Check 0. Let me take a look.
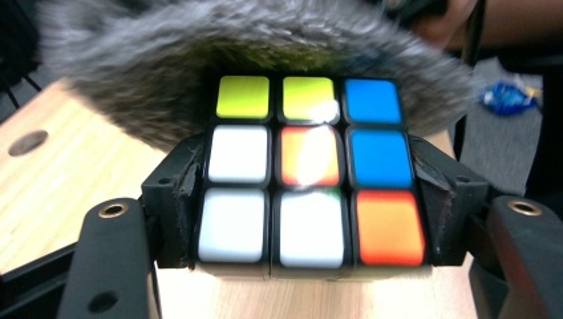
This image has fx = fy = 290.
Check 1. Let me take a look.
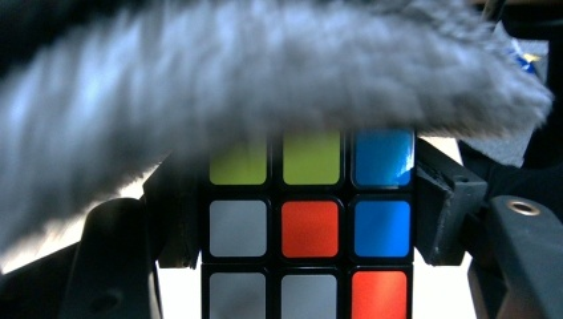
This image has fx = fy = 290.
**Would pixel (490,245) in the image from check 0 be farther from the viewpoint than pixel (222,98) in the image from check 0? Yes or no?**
No

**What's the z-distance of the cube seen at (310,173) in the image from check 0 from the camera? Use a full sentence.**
The distance from the camera to the cube seen at (310,173) in the image from check 0 is 0.083 meters.

